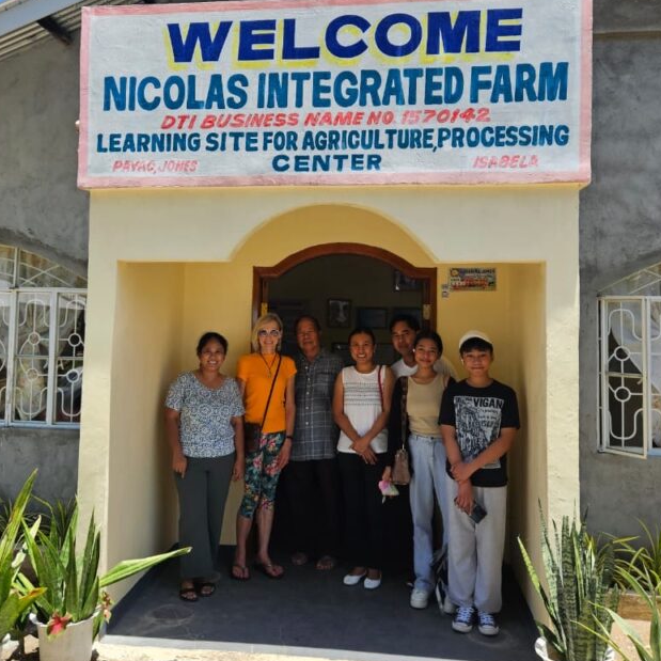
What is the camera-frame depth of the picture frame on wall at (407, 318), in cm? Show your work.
Opposite edges: (390, 319), (421, 322)
Physical size across the view ≈ 35.1 cm
Apparent size = √((421 − 390)² + (322 − 319)²) = 31 px
Focal length ≈ 710 px
Distance from the camera = focal length × physical size ÷ apparent size = 710 × 35.1 ÷ 31 = 803.9 cm
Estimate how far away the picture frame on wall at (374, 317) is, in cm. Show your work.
Opposite edges: (354, 318), (388, 318)
Physical size across the view ≈ 39.6 cm
Apparent size = 388 − 354 = 34 px
Distance from the camera = focal length × physical size ÷ apparent size = 710 × 39.6 ÷ 34 = 826.9 cm
